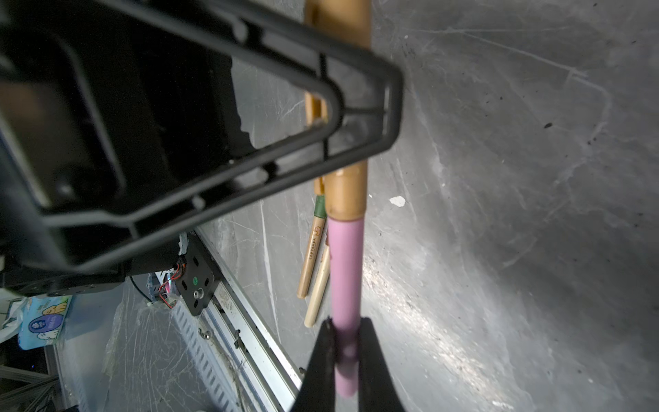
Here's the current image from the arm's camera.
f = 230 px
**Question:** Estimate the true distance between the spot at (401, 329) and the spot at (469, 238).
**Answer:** ~88 mm

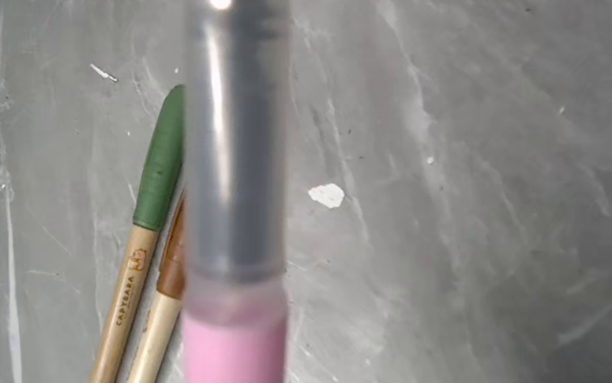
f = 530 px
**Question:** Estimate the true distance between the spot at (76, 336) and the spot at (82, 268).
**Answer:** ~29 mm

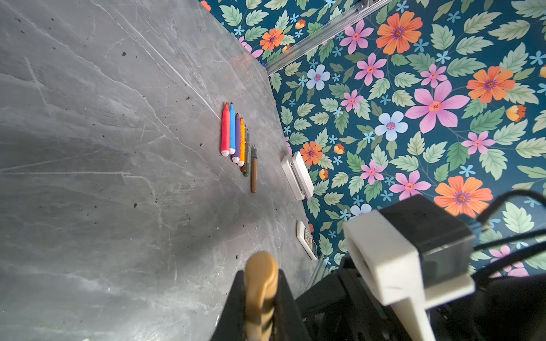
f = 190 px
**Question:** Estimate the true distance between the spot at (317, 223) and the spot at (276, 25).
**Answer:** ~666 mm

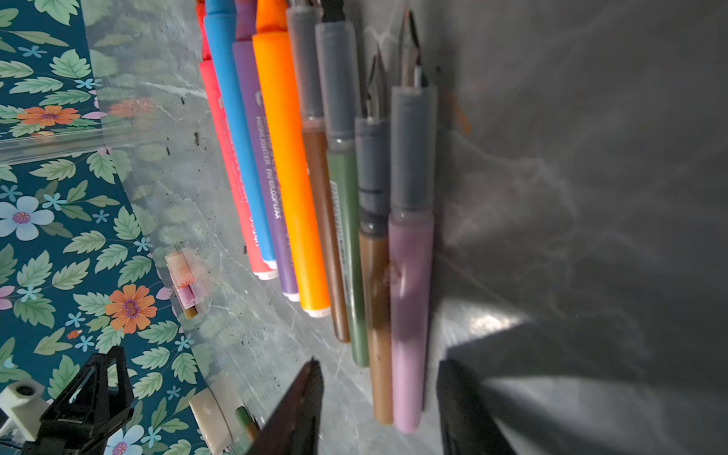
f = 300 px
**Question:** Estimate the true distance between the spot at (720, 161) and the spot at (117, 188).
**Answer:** ~985 mm

